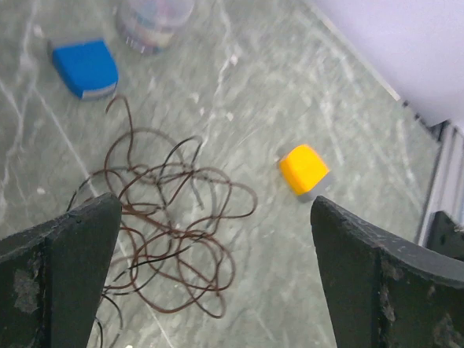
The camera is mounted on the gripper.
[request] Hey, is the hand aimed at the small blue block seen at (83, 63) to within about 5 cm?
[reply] No.
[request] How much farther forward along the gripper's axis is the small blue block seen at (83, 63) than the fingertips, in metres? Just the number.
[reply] 0.153
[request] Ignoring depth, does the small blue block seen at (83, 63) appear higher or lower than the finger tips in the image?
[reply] Higher.
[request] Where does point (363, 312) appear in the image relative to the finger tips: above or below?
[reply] Below.
